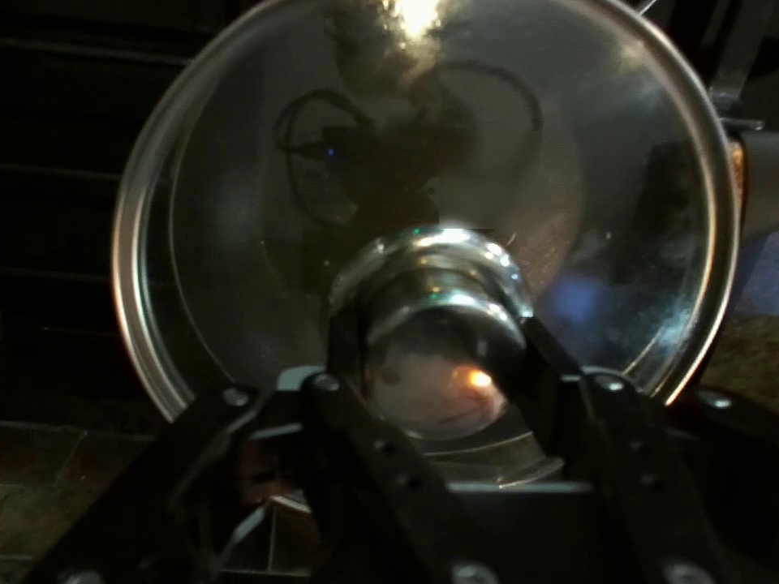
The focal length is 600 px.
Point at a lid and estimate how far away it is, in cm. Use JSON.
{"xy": [366, 118], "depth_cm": 17.7}
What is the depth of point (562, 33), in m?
0.16
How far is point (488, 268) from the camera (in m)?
0.16
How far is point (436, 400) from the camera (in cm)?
15.3
